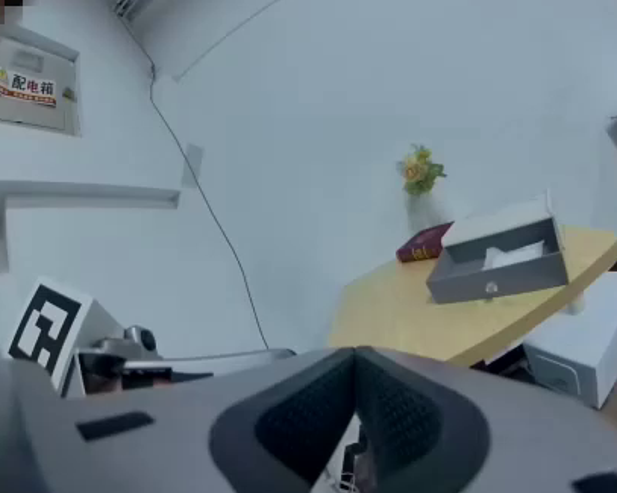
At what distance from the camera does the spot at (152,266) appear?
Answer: It's roughly 0.787 metres from the lens.
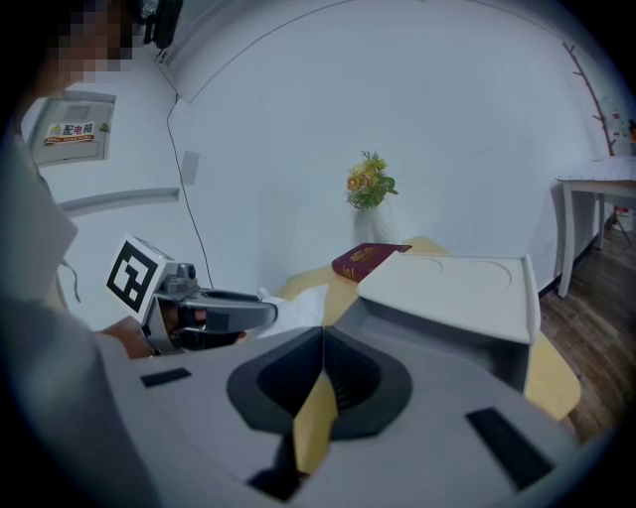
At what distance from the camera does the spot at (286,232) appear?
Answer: It's roughly 0.640 metres from the lens.
